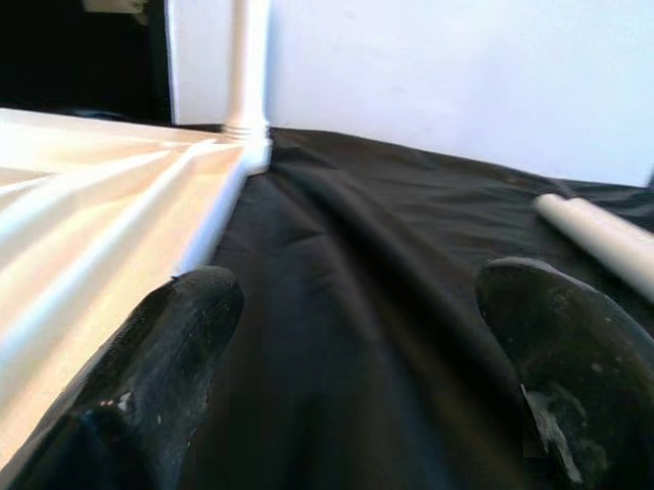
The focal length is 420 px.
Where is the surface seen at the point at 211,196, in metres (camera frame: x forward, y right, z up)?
(0.312, -0.090, 0.034)

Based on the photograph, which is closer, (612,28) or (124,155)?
(124,155)

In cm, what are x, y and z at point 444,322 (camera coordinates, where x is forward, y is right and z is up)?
(22.6, 6.5, -4.5)

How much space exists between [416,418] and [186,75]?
595 mm

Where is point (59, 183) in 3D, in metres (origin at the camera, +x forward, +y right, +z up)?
(0.288, -0.193, 0.042)

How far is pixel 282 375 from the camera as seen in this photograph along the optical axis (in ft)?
0.584

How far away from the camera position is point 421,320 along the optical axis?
0.225 m

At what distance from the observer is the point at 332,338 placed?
0.660ft

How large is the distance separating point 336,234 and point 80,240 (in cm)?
17.0

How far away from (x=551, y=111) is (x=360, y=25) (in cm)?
30.5

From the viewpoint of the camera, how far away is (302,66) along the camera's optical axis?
57.7 centimetres

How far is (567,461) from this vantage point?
6.8 centimetres

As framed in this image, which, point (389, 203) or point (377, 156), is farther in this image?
point (377, 156)

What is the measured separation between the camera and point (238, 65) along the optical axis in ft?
1.315

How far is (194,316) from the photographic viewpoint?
73 millimetres

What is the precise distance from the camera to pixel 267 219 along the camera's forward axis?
32.3 cm

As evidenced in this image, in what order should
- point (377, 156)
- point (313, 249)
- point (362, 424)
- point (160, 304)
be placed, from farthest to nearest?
1. point (377, 156)
2. point (313, 249)
3. point (362, 424)
4. point (160, 304)

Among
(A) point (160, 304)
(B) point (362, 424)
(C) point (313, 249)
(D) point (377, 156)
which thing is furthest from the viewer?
(D) point (377, 156)

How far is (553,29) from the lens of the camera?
1.786 feet

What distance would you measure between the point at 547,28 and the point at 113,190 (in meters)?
0.577

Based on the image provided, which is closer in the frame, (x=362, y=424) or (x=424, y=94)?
(x=362, y=424)

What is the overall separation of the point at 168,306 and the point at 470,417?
0.481 feet
